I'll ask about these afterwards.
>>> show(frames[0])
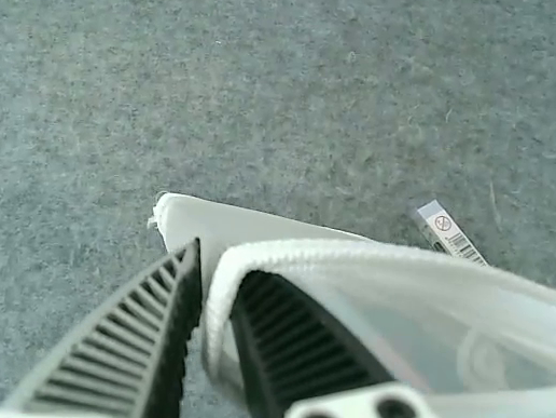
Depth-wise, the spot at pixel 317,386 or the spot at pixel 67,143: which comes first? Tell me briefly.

The spot at pixel 317,386 is closer to the camera.

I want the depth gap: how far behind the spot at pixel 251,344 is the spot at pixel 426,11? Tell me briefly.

It's 34.3 centimetres deeper.

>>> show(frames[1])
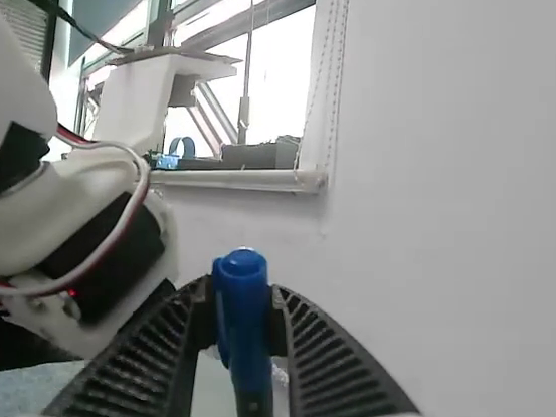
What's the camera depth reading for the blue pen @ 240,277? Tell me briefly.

Its depth is about 12.0 centimetres.

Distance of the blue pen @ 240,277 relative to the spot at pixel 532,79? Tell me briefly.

About 39.6 centimetres apart.

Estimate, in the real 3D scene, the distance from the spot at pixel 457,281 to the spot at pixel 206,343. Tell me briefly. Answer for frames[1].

About 38.0 centimetres apart.

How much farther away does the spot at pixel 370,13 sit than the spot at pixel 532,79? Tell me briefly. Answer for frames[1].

14.6 centimetres farther.

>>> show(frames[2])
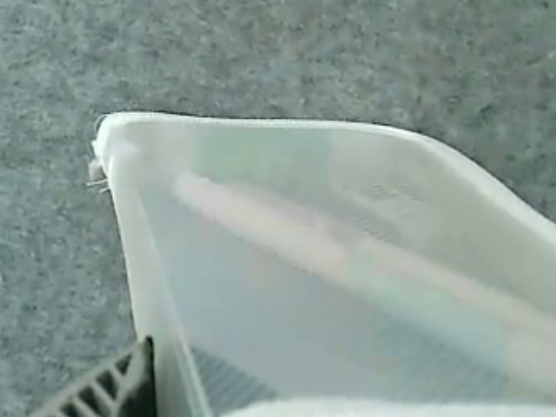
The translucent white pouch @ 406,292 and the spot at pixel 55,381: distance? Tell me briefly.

My estimate is 12.6 centimetres.

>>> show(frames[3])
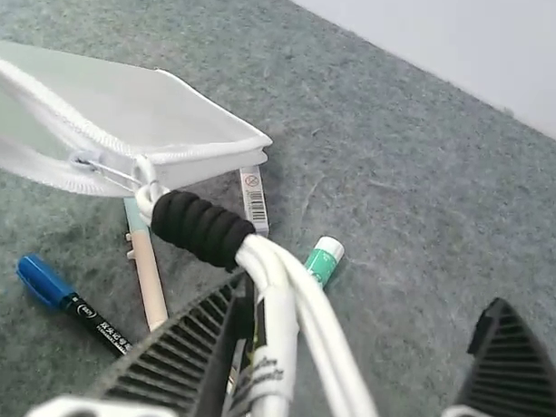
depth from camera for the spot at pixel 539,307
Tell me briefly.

Depth: 29.8 centimetres.

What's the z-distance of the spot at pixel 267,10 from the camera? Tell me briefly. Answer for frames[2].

29.8 centimetres or so.

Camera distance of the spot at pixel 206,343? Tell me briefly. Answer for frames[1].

The spot at pixel 206,343 sits about 12.1 centimetres away.

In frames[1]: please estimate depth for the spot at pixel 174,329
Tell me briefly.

Estimated at 10.6 centimetres.

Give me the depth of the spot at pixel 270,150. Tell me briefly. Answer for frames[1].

That's 67.2 centimetres.

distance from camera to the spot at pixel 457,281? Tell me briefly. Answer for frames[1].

Maybe 44.6 centimetres.

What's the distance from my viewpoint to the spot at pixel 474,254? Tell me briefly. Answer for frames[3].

Looks like 31.6 centimetres.

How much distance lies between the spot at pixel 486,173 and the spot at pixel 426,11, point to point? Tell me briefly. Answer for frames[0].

Estimated: 16.1 centimetres.

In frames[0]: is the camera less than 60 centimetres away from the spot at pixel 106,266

yes

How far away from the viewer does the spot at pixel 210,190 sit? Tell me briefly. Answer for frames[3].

Looks like 31.7 centimetres.

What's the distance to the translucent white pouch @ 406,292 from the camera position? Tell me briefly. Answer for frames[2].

The depth is 25.7 centimetres.

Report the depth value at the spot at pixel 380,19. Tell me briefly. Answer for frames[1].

Close to 54.0 centimetres.

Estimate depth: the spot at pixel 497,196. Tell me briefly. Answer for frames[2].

Around 27.9 centimetres.

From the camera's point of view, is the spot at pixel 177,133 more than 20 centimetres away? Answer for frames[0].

yes

